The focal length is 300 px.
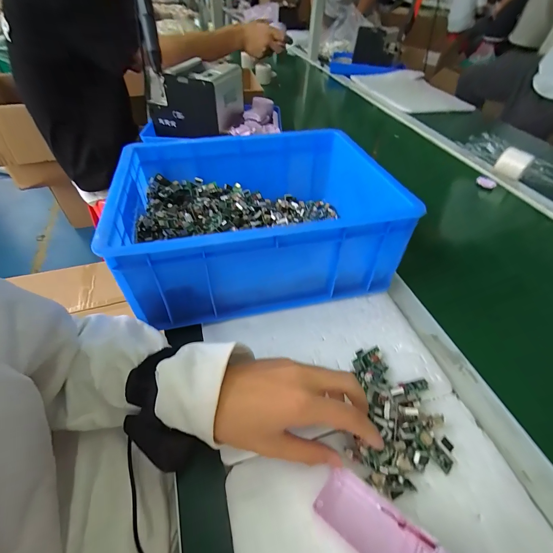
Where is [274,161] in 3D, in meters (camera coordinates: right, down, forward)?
(-0.004, -0.190, 0.487)

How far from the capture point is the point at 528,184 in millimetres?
661

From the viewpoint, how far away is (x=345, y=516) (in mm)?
239

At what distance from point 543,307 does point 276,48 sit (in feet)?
3.27

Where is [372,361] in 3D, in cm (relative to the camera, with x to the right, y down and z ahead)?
(10.5, 9.4, 32.5)

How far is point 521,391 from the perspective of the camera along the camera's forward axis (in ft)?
2.35

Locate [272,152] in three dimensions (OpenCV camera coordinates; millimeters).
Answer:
(-6, -199, 474)

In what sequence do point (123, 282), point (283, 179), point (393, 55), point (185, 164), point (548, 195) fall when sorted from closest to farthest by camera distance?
point (123, 282) → point (185, 164) → point (283, 179) → point (548, 195) → point (393, 55)

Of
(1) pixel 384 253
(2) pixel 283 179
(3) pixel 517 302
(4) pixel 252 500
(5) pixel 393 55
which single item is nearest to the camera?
(4) pixel 252 500

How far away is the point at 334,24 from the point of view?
126.4 cm

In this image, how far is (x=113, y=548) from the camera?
0.29 m

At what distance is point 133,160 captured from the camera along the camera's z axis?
0.41m

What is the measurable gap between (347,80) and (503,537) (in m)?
1.34

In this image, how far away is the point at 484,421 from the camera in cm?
30.2

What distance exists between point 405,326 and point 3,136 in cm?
138.4

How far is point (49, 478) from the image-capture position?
0.25m

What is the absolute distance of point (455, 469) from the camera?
0.26 meters

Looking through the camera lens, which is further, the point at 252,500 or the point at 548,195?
the point at 548,195

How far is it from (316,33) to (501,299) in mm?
1416

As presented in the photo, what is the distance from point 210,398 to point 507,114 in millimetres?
1510

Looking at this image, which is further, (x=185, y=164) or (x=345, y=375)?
(x=185, y=164)

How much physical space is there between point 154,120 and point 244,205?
1.312 feet

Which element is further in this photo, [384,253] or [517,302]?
[517,302]
